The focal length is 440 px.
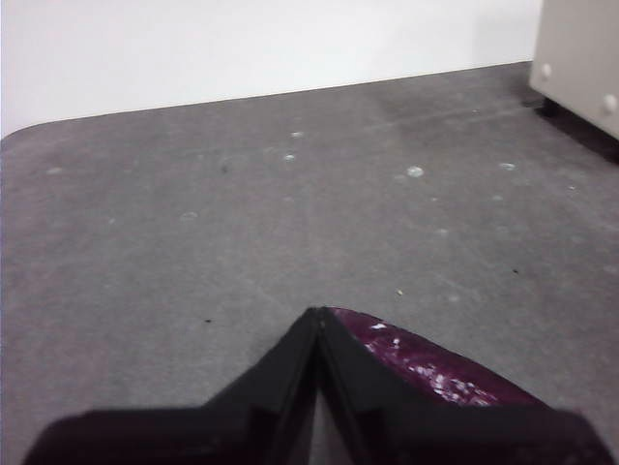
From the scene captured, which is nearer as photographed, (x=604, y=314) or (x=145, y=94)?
(x=604, y=314)

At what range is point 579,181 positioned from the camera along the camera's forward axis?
405 mm

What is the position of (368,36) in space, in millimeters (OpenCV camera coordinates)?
(82, -313, 702)

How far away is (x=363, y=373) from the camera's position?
8.9 centimetres

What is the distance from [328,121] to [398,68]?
0.727ft

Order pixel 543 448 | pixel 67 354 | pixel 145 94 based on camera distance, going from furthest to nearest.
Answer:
pixel 145 94 > pixel 67 354 > pixel 543 448

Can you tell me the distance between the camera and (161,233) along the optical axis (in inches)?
15.69

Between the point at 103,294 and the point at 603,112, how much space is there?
0.478 m

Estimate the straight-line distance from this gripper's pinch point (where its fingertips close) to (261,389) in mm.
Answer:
41

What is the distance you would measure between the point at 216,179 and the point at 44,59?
1.302 feet

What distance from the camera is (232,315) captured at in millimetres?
303

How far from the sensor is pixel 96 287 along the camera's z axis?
34.3cm

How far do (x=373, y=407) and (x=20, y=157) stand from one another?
67.2 cm

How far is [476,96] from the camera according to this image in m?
0.622

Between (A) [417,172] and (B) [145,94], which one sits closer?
(A) [417,172]

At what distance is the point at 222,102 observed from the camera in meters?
0.720

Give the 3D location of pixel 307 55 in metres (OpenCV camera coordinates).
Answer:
(-0.015, -0.284, 0.706)

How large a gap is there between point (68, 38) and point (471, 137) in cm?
58.6

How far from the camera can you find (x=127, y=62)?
674 mm

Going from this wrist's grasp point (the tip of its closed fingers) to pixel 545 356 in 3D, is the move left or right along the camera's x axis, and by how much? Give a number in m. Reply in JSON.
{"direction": "right", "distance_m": 0.129}

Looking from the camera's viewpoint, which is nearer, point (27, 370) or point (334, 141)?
point (27, 370)

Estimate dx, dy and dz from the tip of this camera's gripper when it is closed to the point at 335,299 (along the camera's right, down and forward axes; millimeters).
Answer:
(12, 17, 183)

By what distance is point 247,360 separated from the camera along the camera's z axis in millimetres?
269

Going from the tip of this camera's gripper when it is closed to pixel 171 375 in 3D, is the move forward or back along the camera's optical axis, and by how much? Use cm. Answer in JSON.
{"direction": "forward", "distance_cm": 14.3}

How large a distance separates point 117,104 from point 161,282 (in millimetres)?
482

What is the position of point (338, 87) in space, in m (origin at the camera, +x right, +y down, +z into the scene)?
(0.035, -0.241, 0.729)

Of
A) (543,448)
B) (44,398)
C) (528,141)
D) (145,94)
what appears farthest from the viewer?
(145,94)
